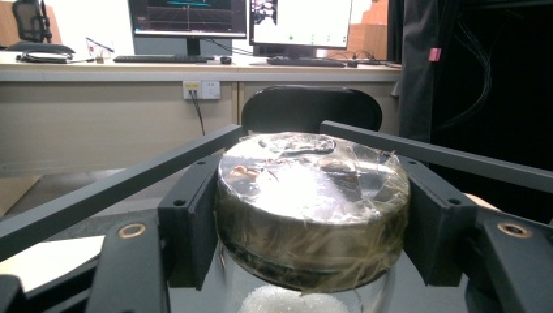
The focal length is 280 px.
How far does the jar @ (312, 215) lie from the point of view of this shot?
6.5 cm
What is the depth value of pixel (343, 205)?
7.0 cm
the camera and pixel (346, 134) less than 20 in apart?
yes
